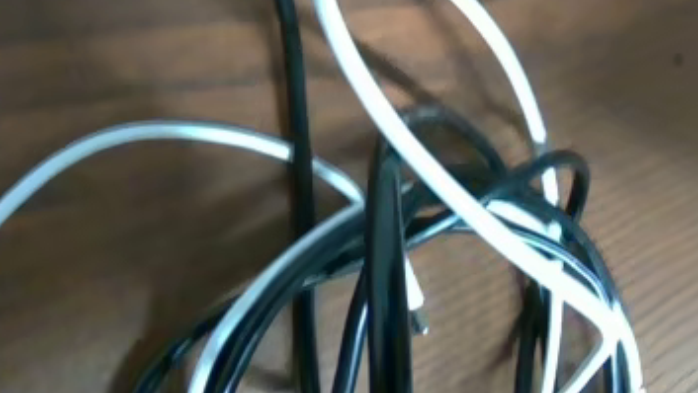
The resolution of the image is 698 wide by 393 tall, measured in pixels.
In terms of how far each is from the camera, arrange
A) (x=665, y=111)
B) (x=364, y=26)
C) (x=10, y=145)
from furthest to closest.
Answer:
(x=665, y=111)
(x=364, y=26)
(x=10, y=145)

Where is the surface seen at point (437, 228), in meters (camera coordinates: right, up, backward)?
(0.023, -0.008, -0.162)

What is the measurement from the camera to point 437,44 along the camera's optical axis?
0.177 meters

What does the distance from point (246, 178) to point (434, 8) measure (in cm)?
7.1

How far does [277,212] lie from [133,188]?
0.106 ft

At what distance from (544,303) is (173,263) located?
10.2cm

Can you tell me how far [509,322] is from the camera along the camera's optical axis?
177 millimetres

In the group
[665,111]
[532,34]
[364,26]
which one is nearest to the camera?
[364,26]

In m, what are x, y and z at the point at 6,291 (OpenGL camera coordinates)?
(-0.068, -0.019, -0.130)

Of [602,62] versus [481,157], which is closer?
[481,157]

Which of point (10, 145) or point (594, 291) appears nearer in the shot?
point (10, 145)

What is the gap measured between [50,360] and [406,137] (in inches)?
3.49

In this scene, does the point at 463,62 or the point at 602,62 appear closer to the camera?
the point at 463,62

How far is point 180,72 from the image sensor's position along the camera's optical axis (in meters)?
0.149

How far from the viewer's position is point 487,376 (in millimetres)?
173

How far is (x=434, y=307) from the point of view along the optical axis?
0.168 metres

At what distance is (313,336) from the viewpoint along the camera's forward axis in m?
0.151

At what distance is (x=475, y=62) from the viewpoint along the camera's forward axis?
0.596 ft

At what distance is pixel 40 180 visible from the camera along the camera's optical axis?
0.438ft

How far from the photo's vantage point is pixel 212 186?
0.149 m

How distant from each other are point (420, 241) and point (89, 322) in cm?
7.8

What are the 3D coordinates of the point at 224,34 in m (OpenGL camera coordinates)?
(-0.028, 0.037, -0.154)

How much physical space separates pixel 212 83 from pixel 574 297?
4.03 inches
